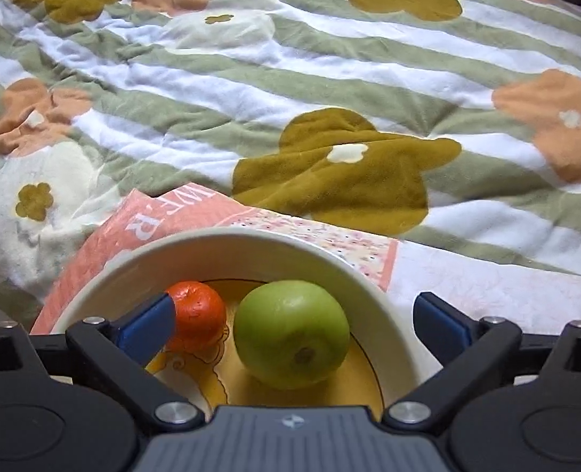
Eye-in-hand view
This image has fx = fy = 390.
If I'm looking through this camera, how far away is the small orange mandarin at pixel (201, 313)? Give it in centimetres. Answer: 19.5 centimetres, roughly.
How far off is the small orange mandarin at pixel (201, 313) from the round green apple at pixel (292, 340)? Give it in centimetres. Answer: My estimate is 5.3 centimetres.
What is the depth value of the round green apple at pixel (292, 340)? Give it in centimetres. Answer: Depth: 16.8 centimetres.
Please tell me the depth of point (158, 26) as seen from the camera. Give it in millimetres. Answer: 794 millimetres from the camera.
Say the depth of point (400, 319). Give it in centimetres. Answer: 18.3 centimetres from the camera.
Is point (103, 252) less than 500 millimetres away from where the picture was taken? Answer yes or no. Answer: yes
